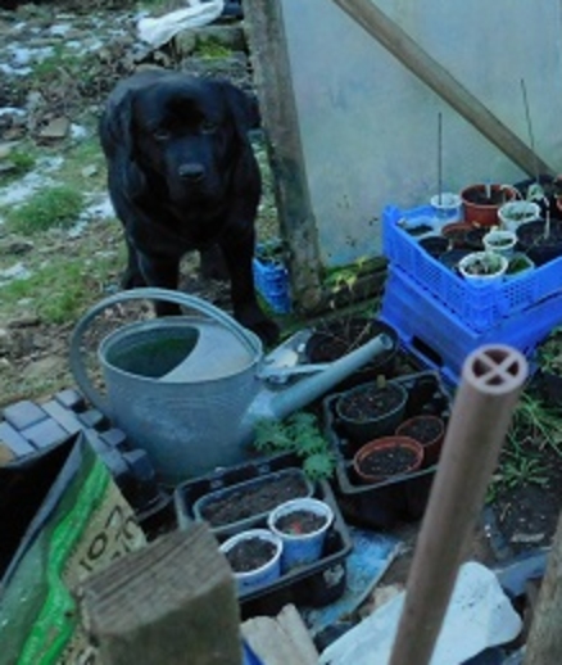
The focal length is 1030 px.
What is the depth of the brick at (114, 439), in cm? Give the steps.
Edges: (99, 436), (126, 436)
Physical span: about 7.7 cm
Span in pixels = 126 - 99 = 27 px
Depth = focal length * physical span / span in pixels = 1030 * 7.7 / 27 = 293.7 cm
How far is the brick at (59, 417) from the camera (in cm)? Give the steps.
Edges: (48, 401), (79, 430)
Physical span: about 12.8 cm
Span in pixels = sqrt((79 - 48)^2 + (430 - 401)^2) = 42 px
Depth = focal length * physical span / span in pixels = 1030 * 12.8 / 42 = 313.9 cm
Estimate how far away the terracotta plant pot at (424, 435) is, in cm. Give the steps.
Edges: (424, 414), (424, 466)
Physical span: about 15.5 cm
Span in pixels = 466 - 414 = 52 px
Depth = focal length * physical span / span in pixels = 1030 * 15.5 / 52 = 307.0 cm
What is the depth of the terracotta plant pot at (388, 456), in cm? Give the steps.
Edges: (352, 466), (423, 447)
Physical span: about 21.1 cm
Span in pixels = sqrt((423 - 352)^2 + (466 - 447)^2) = 73 px
Depth = focal length * physical span / span in pixels = 1030 * 21.1 / 73 = 297.7 cm
